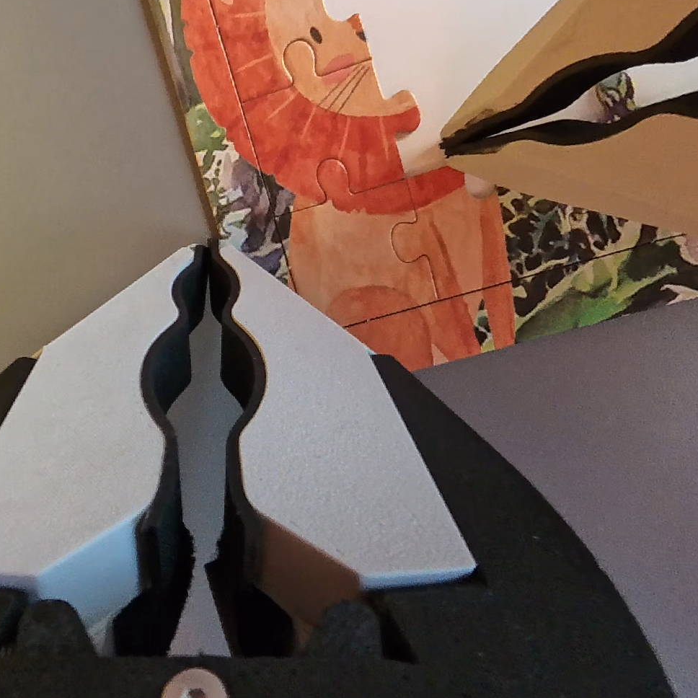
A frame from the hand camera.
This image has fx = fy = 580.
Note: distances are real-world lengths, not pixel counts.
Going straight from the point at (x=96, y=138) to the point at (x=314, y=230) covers 6 centimetres.
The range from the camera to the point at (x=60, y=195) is 14 centimetres.
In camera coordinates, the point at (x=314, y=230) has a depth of 15 centimetres.
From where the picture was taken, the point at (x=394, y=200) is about 15 centimetres away.
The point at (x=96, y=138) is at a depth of 14 centimetres.
